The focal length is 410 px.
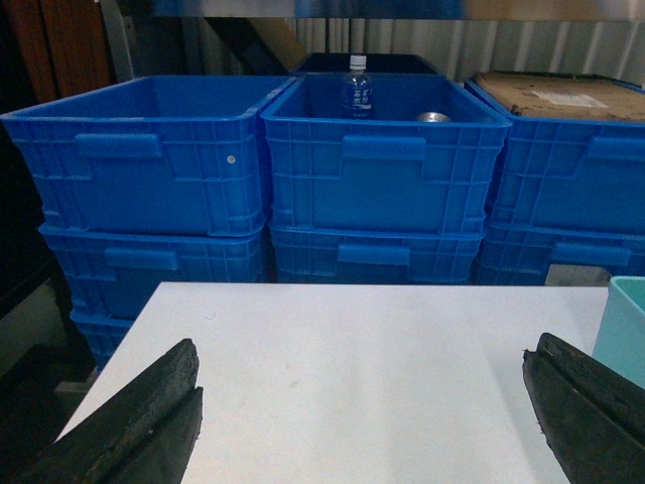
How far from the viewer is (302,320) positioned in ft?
1.648

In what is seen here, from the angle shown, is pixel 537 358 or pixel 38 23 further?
pixel 38 23

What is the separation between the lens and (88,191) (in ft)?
1.783

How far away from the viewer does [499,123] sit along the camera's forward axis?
512 mm

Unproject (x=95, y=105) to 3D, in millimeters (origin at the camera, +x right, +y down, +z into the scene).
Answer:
(-375, -234, 646)

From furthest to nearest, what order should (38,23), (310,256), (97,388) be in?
(38,23) → (310,256) → (97,388)

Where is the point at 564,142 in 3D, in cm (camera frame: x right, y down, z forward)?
(31.2, -14.7, 54.1)

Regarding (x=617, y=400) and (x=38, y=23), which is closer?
(x=617, y=400)

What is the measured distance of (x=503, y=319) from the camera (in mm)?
507

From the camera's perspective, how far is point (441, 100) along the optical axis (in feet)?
2.811

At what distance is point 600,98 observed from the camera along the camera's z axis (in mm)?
712

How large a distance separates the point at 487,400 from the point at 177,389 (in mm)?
379

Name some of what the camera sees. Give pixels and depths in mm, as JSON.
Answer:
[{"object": "white table", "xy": [353, 342], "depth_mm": 471}]

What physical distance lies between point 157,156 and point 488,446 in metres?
0.477

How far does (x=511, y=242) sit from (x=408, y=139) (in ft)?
0.812

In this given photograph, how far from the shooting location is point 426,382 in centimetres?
42.0

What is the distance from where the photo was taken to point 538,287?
1.852 ft

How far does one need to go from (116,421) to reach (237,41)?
55.01 inches
